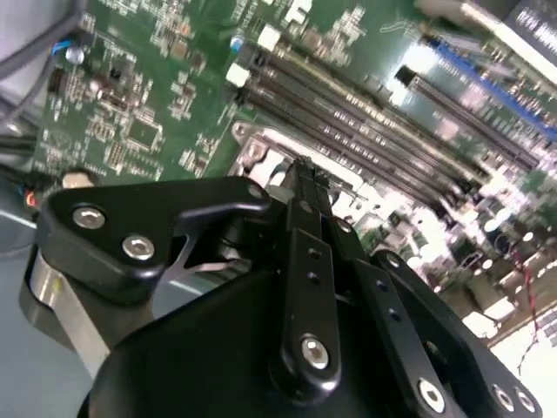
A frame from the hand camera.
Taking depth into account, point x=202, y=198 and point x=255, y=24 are 10.3 cm apart.
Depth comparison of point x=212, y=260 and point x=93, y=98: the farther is point x=93, y=98.
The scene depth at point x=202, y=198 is 9.8 cm.
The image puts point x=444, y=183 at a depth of 20.0 cm.
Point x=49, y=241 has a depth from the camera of 6.8 cm.
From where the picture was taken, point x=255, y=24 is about 15.9 cm away.
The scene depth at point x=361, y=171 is 19.7 cm.
